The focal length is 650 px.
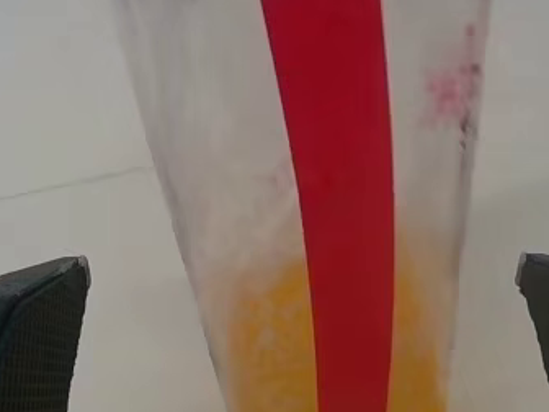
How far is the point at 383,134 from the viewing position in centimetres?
8.7

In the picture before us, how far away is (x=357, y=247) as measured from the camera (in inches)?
3.72

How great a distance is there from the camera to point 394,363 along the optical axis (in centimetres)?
11.4

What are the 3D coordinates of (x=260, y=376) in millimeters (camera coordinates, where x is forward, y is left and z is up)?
(117, 2, -31)

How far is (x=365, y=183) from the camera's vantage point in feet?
0.292

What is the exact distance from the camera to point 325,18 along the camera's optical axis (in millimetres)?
76

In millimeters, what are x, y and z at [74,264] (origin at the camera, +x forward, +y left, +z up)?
(96, 30, -9)

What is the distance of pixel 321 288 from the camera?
0.326 feet

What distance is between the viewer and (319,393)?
11.6cm

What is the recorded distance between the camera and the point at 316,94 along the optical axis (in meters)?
0.081

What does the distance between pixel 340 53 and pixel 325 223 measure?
0.080ft

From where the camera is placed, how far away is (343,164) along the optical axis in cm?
8.7

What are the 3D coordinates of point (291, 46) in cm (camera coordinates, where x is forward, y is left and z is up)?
(7.8, -0.2, 1.9)
